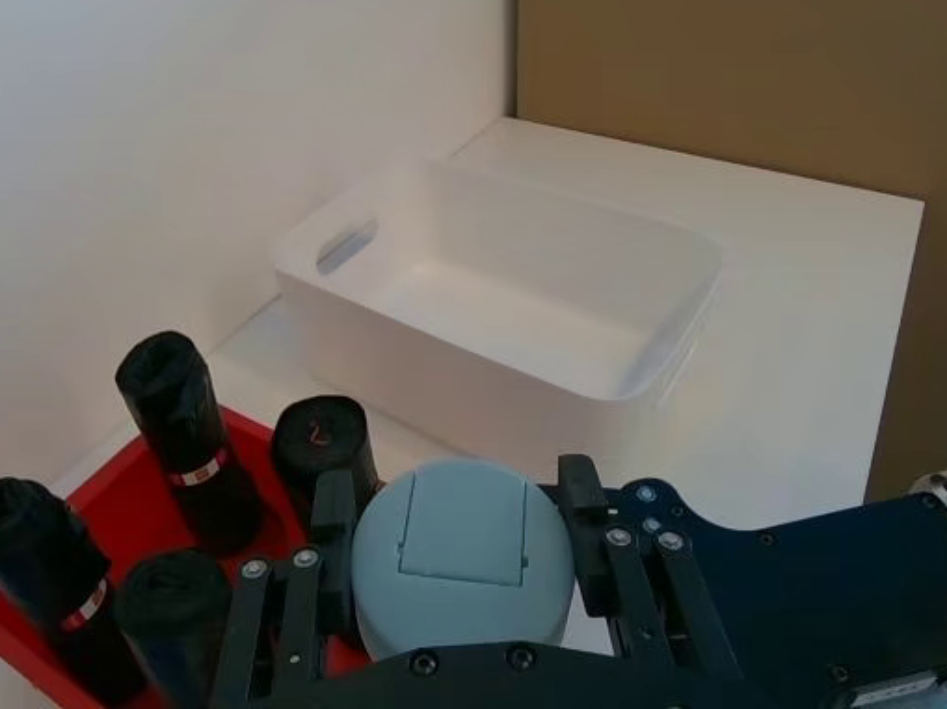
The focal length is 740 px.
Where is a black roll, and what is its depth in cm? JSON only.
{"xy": [25, 536], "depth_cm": 31.6}
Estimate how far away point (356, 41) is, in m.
0.695
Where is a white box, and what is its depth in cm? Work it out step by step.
Pixel: (512, 317)
Edges: (434, 436), (525, 182)
Apparent span = √((525 − 434)² + (436 − 182)²) = 270 px
Real span ≈ 21.8 cm
Depth = focal length × real span / apparent span = 740 × 21.8 / 270 = 59.7 cm
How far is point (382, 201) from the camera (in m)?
0.648
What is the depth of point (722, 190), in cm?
80.5
